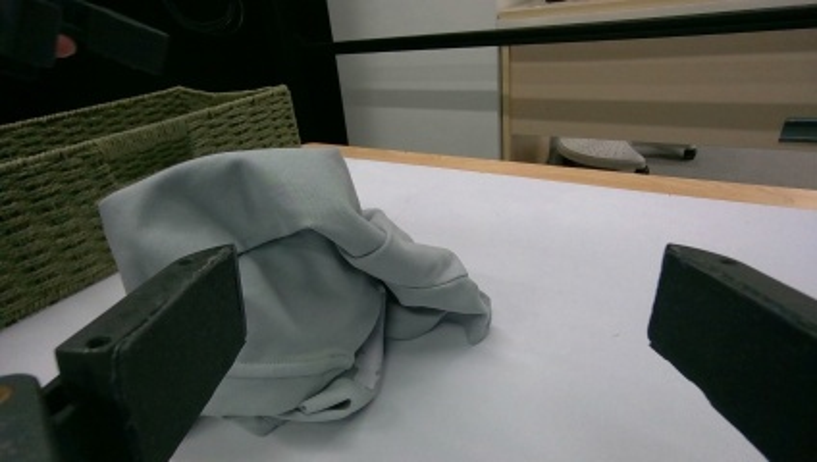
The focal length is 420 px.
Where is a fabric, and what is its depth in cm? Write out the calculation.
Pixel: (347, 285)
Endpoints: (228, 155), (367, 401)
Span in pixels = √((367 - 228)² + (401 - 155)²) = 283 px
Actual span ≈ 14.8 cm
Depth = focal length × actual span / span in pixels = 420 × 14.8 / 283 = 22.0 cm
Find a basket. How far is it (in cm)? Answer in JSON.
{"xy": [78, 153], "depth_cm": 35.8}
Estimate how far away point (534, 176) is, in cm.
53.6
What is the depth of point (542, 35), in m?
1.059
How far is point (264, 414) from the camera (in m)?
0.218
